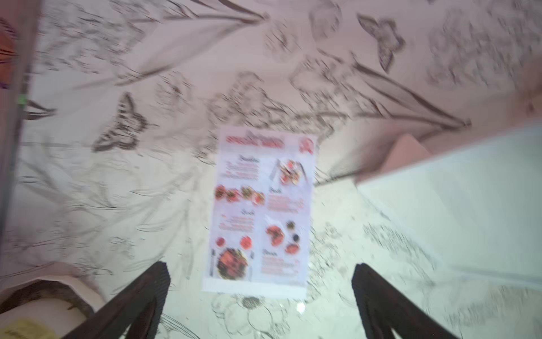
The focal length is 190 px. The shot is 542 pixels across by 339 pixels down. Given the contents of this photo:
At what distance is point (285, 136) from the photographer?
0.896ft

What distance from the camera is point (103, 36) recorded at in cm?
28.1

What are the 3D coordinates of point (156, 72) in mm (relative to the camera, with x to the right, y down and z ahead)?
(-156, -129, 278)

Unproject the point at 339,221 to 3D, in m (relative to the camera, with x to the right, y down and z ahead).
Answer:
(0.106, 0.071, 0.263)

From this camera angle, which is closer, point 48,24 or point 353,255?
point 353,255

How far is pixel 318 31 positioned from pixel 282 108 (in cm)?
13.0

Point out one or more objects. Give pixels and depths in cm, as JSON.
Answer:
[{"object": "red-headed Special Menu sheet", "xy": [261, 211], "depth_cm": 26.1}, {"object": "white menu holder", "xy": [469, 211], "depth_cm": 18.3}]

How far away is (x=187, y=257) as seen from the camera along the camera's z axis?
0.25 metres

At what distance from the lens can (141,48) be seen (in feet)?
0.92

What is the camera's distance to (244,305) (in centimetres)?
24.8

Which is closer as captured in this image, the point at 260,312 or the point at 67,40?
the point at 260,312

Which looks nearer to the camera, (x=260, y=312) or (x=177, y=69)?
(x=260, y=312)

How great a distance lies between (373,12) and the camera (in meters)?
0.30

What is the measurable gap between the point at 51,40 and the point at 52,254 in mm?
286

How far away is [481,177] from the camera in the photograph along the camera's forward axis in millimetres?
157

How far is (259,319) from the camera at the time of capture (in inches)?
9.71

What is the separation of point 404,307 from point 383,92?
29.7cm

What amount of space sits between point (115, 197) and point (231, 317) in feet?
0.70
